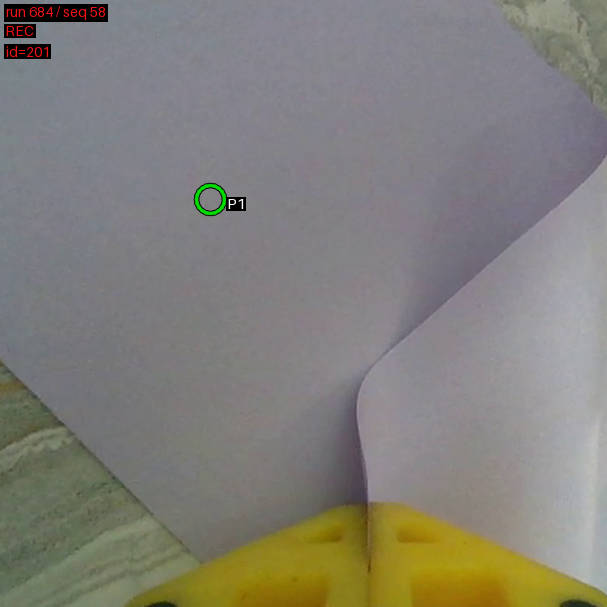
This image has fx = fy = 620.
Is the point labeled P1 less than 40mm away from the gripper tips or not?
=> no
